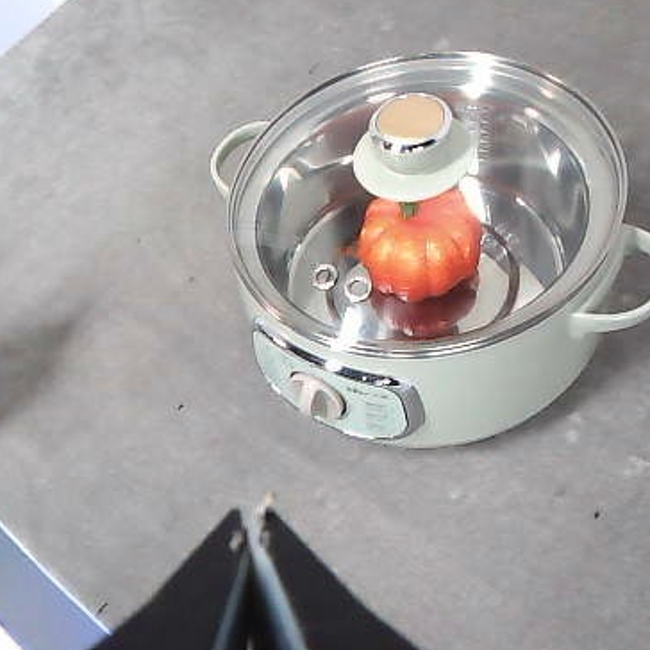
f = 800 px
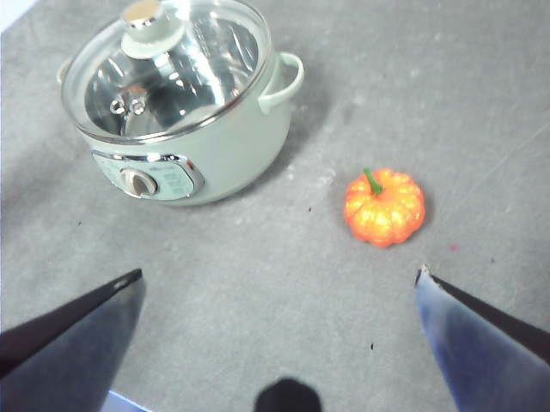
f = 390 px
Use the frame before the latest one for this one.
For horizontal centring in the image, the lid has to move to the left.
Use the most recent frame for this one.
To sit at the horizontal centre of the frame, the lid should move right.
